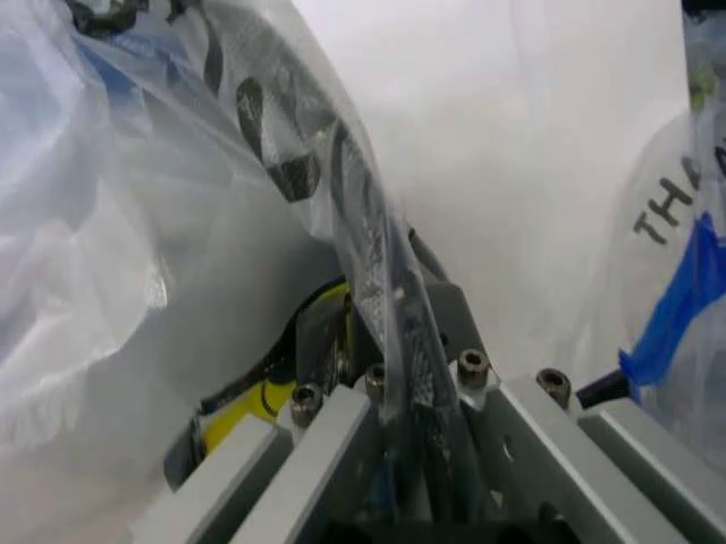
Question: Between the surface at [549, 328] and the surface at [669, 214], how far is it (millimeters)? A rough figure will do.
Answer: Around 144 mm.

Question: At what distance from the camera does the surface at [467, 113] appear (millimeters)? A rough figure will do.
Answer: Around 334 mm.

Question: What's the depth to the surface at [594, 286] (millimeters)? A rough figure will do.
Answer: Around 401 mm.

Question: dist the surface at [636, 137] to the surface at [467, 113] (millimeters)? A rough figure will do.
Answer: Around 162 mm.

Question: Tell me the distance between the camera and the surface at [549, 328]. Answer in millimeters. A rough figure will do.
Answer: Around 423 mm.

Question: How distant is the surface at [588, 337] from the surface at [594, 286] (millimeters)? A rough figure will do.
Answer: Around 54 mm.

Question: What's the distance to the surface at [636, 137] from the camera position (millimeters)? A rough figure will do.
Answer: Around 341 mm.

